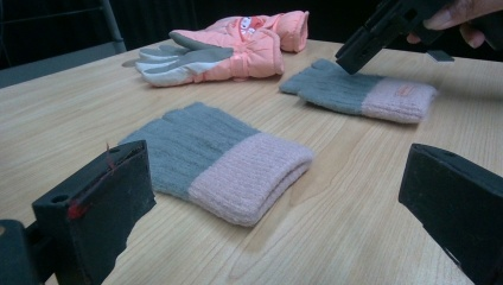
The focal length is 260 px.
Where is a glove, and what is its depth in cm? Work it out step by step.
Location: (387, 97)
Edge pixels: (292, 76), (426, 109)
Span in pixels = √((426 − 292)² + (109 − 76)²) = 138 px
Real span ≈ 14.6 cm
Distance = focal length × real span ÷ span in pixels = 260 × 14.6 ÷ 138 = 27.5 cm
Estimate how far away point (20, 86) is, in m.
0.393
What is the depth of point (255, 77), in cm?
35.2
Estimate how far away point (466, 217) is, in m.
0.067
